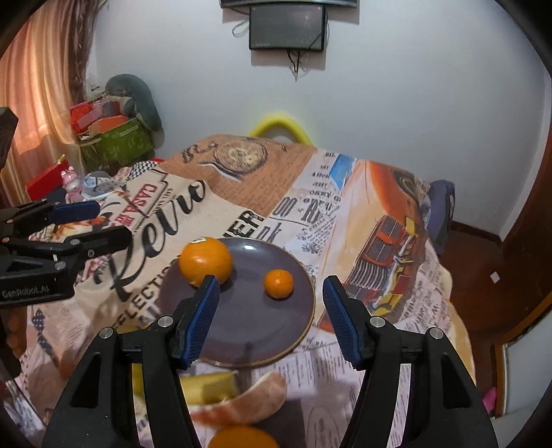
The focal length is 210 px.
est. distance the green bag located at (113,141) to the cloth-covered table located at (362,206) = 146 cm.
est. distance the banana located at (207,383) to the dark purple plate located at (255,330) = 9 cm.
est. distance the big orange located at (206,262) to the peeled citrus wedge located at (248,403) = 16 cm.
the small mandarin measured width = 4 cm.
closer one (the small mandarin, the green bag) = The small mandarin.
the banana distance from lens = 16 cm.
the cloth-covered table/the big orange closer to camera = The big orange.
